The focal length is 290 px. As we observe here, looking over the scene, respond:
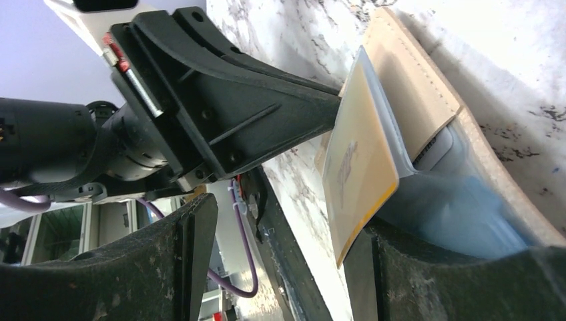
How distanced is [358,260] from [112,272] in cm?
7.3

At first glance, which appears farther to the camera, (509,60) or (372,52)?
(372,52)

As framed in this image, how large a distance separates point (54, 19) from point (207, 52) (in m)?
0.48

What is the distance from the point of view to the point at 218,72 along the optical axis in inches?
5.85

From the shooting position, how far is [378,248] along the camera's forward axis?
8.1cm

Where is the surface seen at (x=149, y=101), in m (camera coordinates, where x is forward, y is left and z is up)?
(0.159, 0.075, 0.033)

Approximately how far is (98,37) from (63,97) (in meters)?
0.49

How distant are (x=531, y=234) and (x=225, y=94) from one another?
14.2cm

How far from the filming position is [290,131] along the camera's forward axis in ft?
0.51

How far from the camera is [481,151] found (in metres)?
0.09

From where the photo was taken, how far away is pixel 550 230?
2.84 inches

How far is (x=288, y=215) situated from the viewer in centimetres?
27.4

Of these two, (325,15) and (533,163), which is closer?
(533,163)

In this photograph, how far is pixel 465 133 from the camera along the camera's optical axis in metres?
0.09

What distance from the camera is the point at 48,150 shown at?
0.582 ft

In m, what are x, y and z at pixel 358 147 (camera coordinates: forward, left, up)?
(0.114, -0.029, 0.006)

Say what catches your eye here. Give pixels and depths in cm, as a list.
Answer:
- light blue credit card (360, 163): 11.1 cm
- tan card holder (409, 94): 10.7 cm

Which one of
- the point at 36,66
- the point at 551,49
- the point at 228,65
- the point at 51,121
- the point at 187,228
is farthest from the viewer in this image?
the point at 36,66
